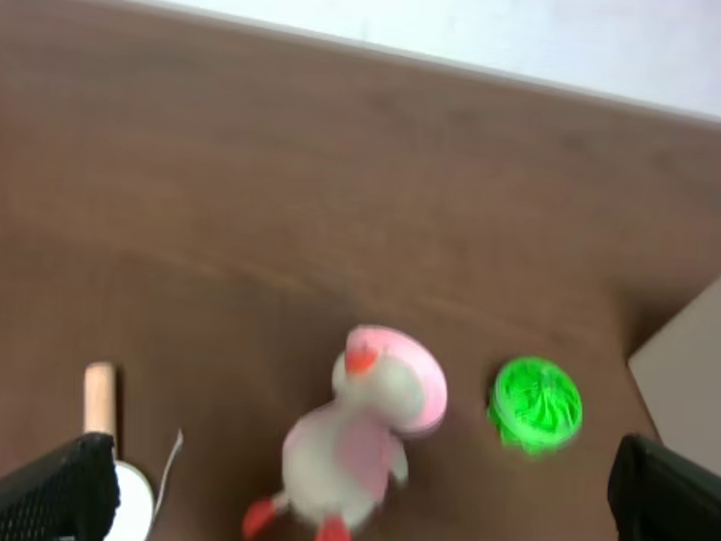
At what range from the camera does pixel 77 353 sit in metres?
0.300

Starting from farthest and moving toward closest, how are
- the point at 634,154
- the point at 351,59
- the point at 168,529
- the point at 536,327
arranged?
1. the point at 351,59
2. the point at 634,154
3. the point at 536,327
4. the point at 168,529

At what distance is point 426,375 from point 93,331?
0.660ft

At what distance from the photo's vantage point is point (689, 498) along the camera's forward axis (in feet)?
0.240

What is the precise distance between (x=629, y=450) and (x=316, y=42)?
0.564 meters

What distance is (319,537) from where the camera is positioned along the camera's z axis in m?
0.218

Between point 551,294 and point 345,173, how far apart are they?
19.1 centimetres

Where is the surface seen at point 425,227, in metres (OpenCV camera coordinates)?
(0.051, -0.034, 0.409)

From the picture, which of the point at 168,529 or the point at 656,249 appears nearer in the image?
the point at 168,529

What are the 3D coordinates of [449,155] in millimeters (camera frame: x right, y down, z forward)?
(80, -104, 473)

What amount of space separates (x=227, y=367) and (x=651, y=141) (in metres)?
0.487

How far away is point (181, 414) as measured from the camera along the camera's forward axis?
0.287 meters

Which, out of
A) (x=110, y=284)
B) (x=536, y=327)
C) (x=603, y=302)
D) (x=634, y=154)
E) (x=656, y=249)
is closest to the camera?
(x=110, y=284)

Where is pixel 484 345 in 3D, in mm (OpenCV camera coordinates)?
(83, 50, 347)

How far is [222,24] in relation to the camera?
566 mm

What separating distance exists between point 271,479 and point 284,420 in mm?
34

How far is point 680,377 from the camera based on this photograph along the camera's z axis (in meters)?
0.304

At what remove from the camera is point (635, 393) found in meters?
0.340

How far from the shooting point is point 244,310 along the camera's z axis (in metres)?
0.337

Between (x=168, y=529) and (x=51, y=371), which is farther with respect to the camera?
(x=51, y=371)

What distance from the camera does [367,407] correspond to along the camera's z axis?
0.859 feet

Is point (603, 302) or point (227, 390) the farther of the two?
point (603, 302)

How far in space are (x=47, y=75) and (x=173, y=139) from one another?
146 mm
